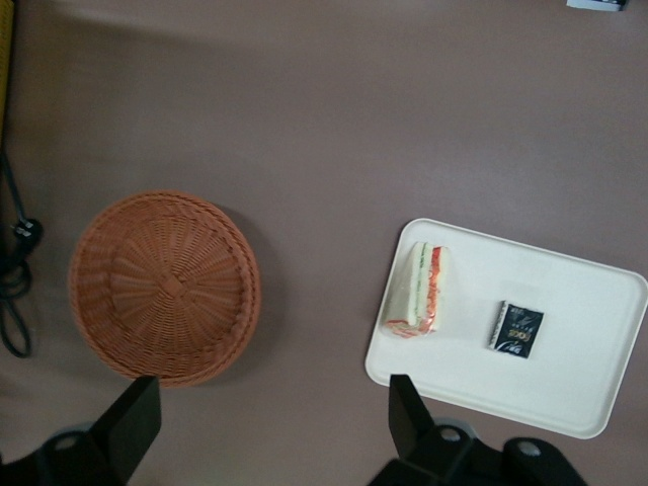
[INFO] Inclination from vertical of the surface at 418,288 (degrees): 47
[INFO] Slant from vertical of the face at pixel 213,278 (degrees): 89
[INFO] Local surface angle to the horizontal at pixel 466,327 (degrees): 0
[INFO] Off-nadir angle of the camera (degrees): 6
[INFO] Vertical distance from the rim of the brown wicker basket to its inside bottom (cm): 4.5
